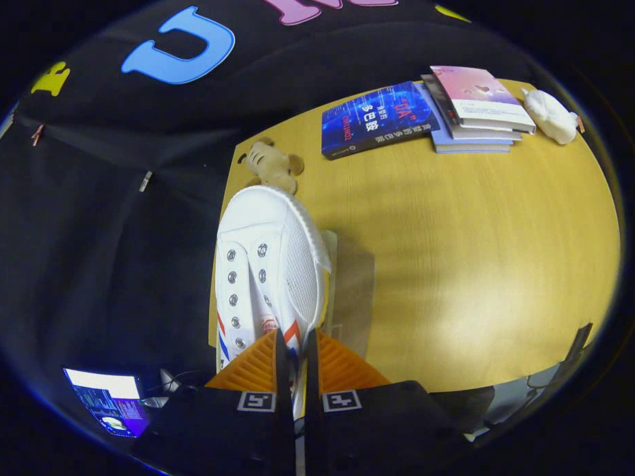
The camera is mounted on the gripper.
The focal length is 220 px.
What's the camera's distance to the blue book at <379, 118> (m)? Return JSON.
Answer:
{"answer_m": 0.390}
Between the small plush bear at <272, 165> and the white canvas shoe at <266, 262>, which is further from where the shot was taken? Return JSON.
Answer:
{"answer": "small plush bear"}
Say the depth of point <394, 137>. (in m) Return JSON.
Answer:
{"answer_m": 0.389}
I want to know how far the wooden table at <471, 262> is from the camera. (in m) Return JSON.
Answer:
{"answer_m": 0.293}
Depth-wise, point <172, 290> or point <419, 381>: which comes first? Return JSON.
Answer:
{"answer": "point <419, 381>"}
